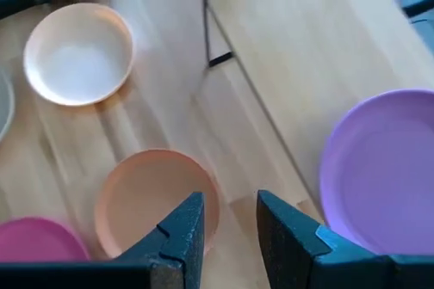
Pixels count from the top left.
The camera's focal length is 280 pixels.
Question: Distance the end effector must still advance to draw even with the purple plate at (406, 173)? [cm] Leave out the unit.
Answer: 16.2

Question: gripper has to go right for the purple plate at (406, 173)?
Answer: yep

